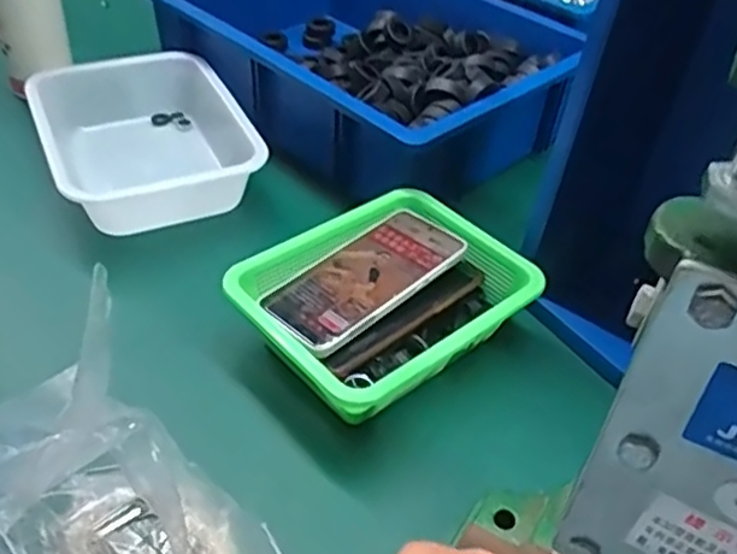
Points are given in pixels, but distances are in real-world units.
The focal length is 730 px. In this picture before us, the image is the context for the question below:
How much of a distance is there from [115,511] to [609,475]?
333mm

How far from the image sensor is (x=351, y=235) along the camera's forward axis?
607mm

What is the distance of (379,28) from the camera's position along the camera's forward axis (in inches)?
35.00

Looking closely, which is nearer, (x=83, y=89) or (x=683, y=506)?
(x=683, y=506)

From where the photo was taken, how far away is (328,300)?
552 mm

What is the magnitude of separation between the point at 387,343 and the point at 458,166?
236 mm

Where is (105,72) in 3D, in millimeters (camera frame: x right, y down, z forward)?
(-278, -215, 775)

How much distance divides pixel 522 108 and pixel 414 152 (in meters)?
0.158

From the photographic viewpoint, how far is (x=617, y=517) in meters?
0.227

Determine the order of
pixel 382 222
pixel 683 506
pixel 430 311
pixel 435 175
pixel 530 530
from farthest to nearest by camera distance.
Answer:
pixel 435 175 > pixel 382 222 > pixel 430 311 > pixel 530 530 > pixel 683 506

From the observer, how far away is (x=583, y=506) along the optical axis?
232 millimetres

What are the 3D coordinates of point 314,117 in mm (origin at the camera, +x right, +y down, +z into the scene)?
(-50, -150, 688)

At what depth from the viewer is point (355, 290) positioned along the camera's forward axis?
55.8cm

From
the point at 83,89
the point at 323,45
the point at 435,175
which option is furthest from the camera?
the point at 323,45

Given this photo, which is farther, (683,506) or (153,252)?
(153,252)

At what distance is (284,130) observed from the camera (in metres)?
0.756

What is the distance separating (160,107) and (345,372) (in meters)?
0.449

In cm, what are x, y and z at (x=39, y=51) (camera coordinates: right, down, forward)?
(-37.6, -25.7, 83.7)

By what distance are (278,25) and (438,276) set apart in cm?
58.2

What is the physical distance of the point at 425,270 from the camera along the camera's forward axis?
56.9 cm

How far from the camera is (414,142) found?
24.30 inches

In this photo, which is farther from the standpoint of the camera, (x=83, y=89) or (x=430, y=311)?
(x=83, y=89)

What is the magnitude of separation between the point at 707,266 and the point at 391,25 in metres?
0.777
